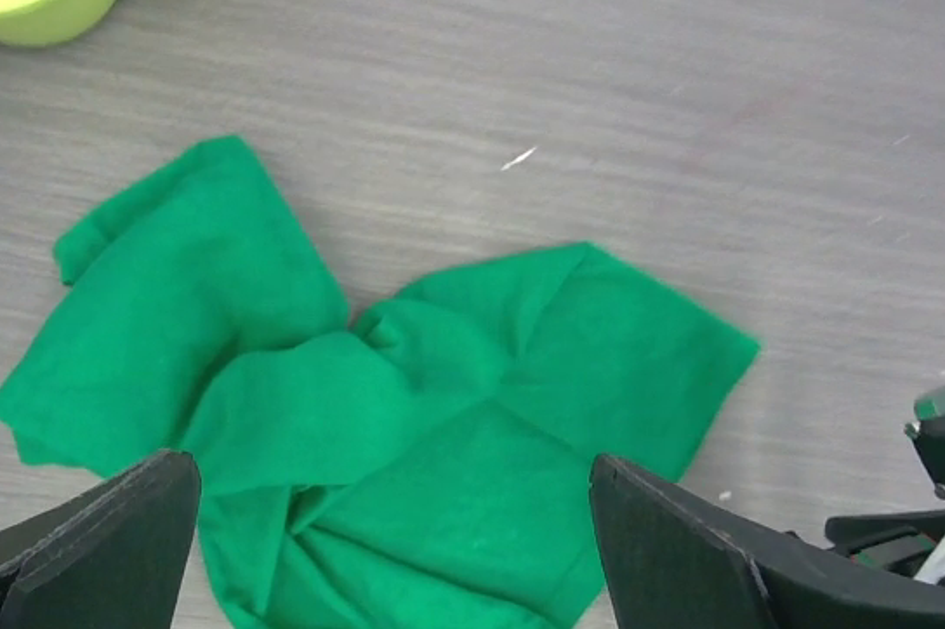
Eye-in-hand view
Operator: Looking down from my wrist, is the green cloth at (219, 358) off to my left?
1) Yes
2) No
Robot: 1)
Operator: Along the viewing direction, how far away is the green cloth at (219, 358)?
1) 63.7 cm
2) 18.7 cm
3) 34.5 cm
Robot: 3)
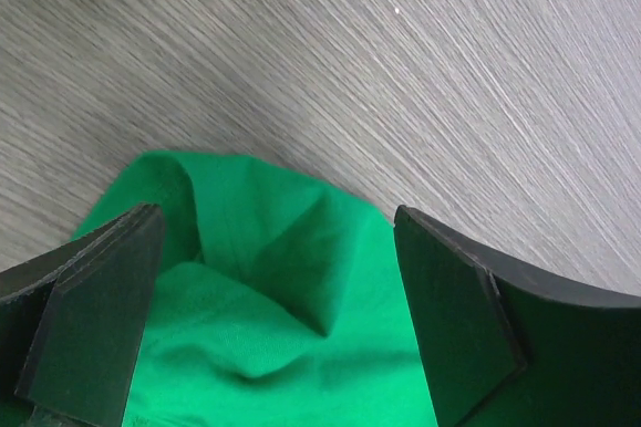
Operator: Along the viewing direction, how far away is the green cloth at (280, 324)?
1) 15.9 cm
2) 8.5 cm
Robot: 1)
